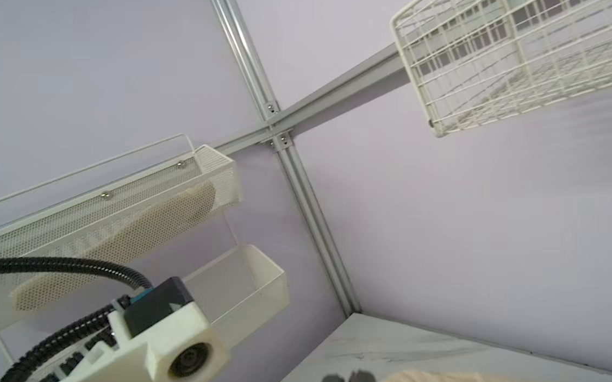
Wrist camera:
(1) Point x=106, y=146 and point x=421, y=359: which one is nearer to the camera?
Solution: point x=421, y=359
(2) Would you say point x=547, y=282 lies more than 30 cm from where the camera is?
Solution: yes
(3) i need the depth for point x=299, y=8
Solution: 56.2 cm
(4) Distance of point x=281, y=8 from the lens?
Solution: 59.5 cm
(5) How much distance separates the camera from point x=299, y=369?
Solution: 65.8 cm
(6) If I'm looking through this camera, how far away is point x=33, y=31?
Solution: 57.4 cm
